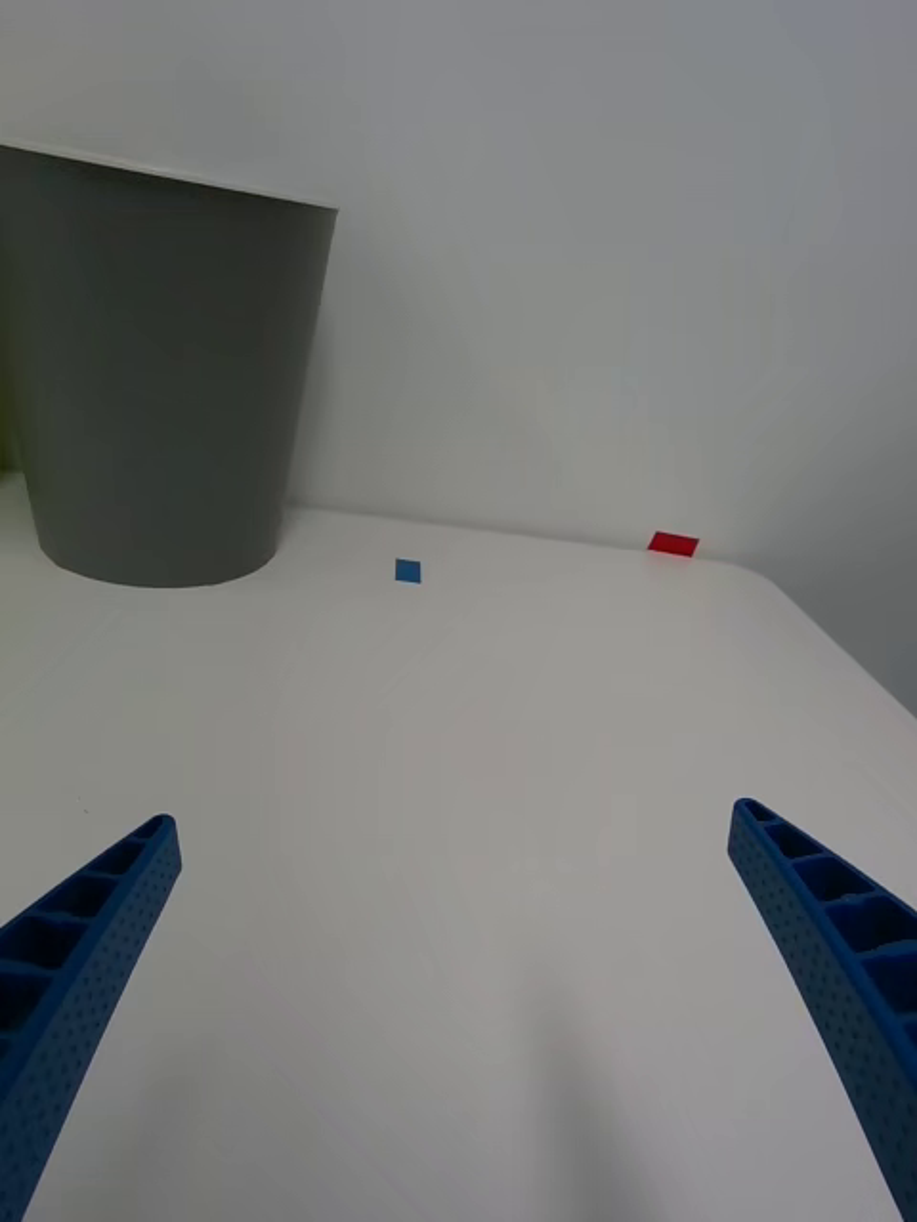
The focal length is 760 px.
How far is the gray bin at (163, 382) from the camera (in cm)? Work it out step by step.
Actual size ≈ 23.7 cm
Edge pixels: (98, 579), (169, 178)
Apparent size = √((169 - 98)² + (579 - 178)²) = 407 px
Distance = focal length · actual size / apparent size = 760 · 23.7 / 407 = 44.3 cm
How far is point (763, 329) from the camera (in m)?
0.575
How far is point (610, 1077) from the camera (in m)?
0.228
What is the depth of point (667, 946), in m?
0.276
